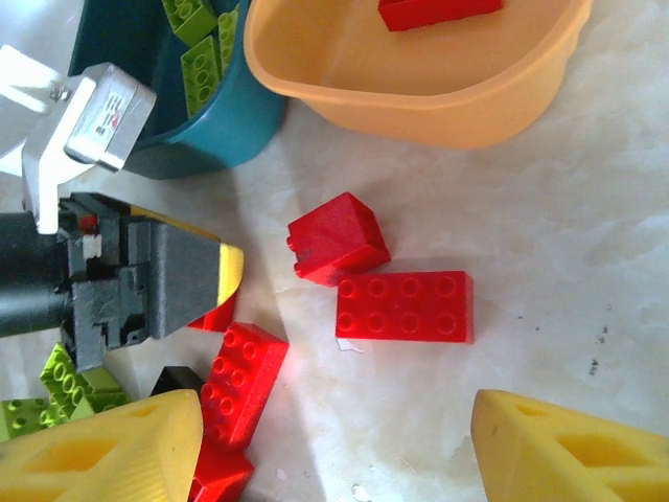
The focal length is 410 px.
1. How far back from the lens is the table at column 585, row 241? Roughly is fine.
~0.18m
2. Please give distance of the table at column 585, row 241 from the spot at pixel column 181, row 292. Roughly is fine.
~0.19m
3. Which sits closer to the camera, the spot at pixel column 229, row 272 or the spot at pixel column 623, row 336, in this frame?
the spot at pixel column 623, row 336
